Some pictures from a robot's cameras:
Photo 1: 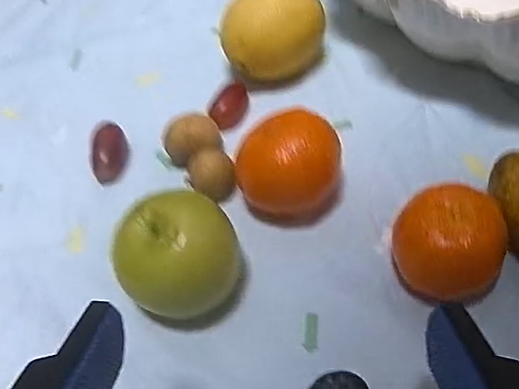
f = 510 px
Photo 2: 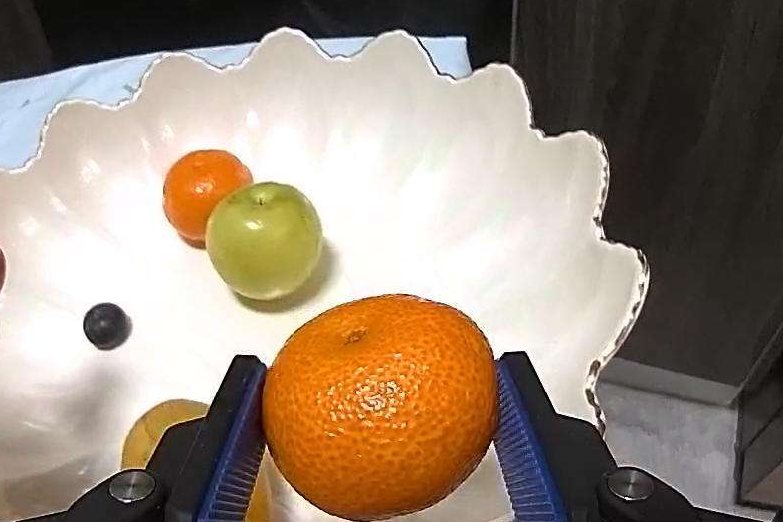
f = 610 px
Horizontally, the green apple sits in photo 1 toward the left.
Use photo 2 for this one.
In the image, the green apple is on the left.
